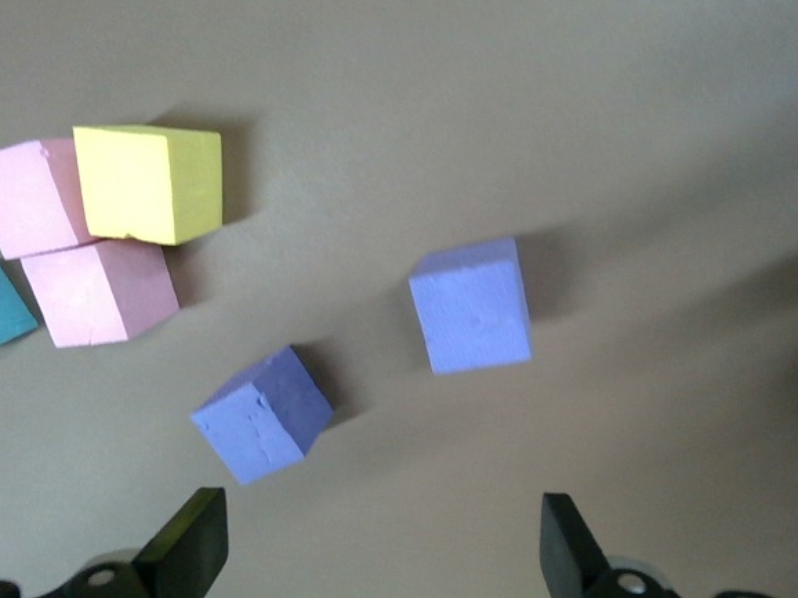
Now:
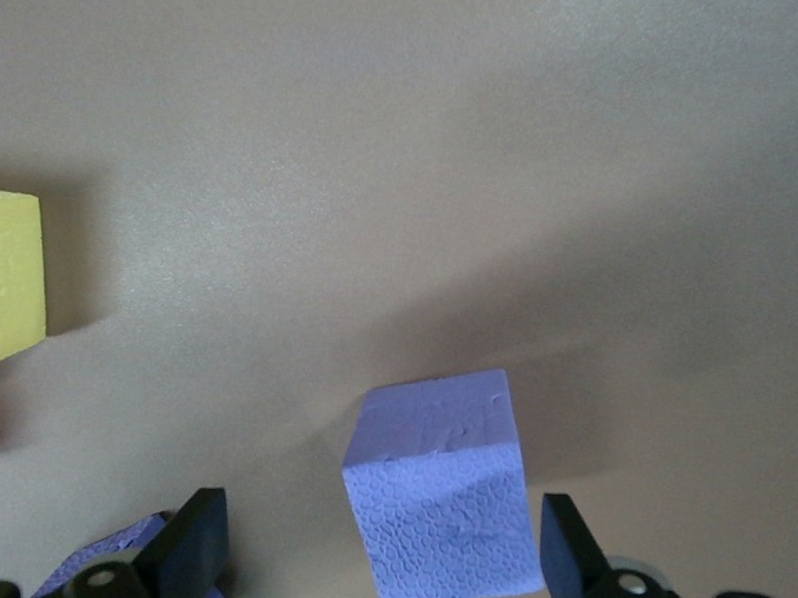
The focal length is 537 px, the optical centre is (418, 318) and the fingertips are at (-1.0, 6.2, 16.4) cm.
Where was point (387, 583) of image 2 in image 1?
[436, 355]
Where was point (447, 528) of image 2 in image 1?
[471, 318]
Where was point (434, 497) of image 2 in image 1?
[463, 298]
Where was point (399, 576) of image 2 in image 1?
[443, 350]
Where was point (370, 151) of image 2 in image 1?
[425, 95]
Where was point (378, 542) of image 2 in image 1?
[431, 327]
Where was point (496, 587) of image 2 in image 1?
[502, 357]
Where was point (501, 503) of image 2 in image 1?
[504, 300]
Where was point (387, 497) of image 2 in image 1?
[436, 298]
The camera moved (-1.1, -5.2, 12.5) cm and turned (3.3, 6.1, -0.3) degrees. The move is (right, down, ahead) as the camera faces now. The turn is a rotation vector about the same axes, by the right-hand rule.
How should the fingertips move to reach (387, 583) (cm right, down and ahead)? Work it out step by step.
In image 1: (436, 355)
Lens distortion: small
Corrected for the turn = (436, 355) rotated by (-3.3, -6.1, 0.3) degrees = (378, 386)
Parallax in y = 386 - 583 = -197 px
Pixels from centre = 386 - 318 = 68 px
Depth = (focal length · move down - pixels from centre · move ahead) / parallax = (537 · (-5.2) - 68 · 12.5) / (-197) = (-2792.4 - 850) / (-197) = -3642.4 / (-197) = 18.5 cm
Right of the camera = (x - centre x) · depth / focal length = (387 - 418) · 18.5 / 537 = -1.1 cm
Down from the camera = (y - centre y) · depth / focal length = (583 - 318) · 18.5 / 537 = 9.1 cm
From the fingertips = (right, down, depth) - fingertips = (-1.1, 9.1, 18.5) - (-1.0, 6.2, 16.4) = (-0.1, 2.9, 2.1) cm
Between the fingers? no
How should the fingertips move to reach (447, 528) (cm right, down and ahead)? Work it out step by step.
In image 1: (471, 318)
Lens distortion: small
Corrected for the turn = (471, 318) rotated by (-3.3, -6.1, 0.3) degrees = (414, 349)
Parallax in y = 349 - 528 = -179 px
Pixels from centre = 349 - 318 = 31 px
Depth = (focal length · move down - pixels from centre · move ahead) / parallax = (537 · (-5.2) - 31 · 12.5) / (-179) = (-2792.4 - 387.5) / (-179) = -3179.9 / (-179) = 17.8 cm
Right of the camera = (x - centre x) · depth / focal length = (447 - 418) · 17.8 / 537 = 1.0 cm
Down from the camera = (y - centre y) · depth / focal length = (528 - 318) · 17.8 / 537 = 7.0 cm
From the fingertips = (right, down, depth) - fingertips = (1.0, 7.0, 17.8) - (-1.0, 6.2, 16.4) = (2.0, 0.8, 1.4) cm
Between the fingers? maybe
